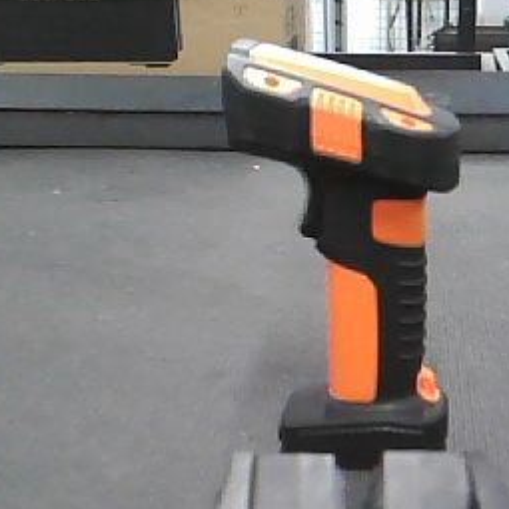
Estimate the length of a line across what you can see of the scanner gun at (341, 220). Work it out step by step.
Physical size ≈ 16.7 cm
Opposite edges: (341, 64), (341, 448)
Apparent size = 448 − 64 = 384 px
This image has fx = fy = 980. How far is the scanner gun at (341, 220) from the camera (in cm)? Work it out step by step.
Depth = focal length × physical size ÷ apparent size = 980 × 16.7 ÷ 384 = 42.6 cm
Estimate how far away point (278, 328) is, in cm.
60.0
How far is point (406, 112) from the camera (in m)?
0.40
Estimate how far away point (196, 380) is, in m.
0.53
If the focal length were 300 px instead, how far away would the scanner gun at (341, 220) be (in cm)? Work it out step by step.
Depth = focal length × physical size ÷ apparent size = 300 × 16.7 ÷ 384 = 13.0 cm
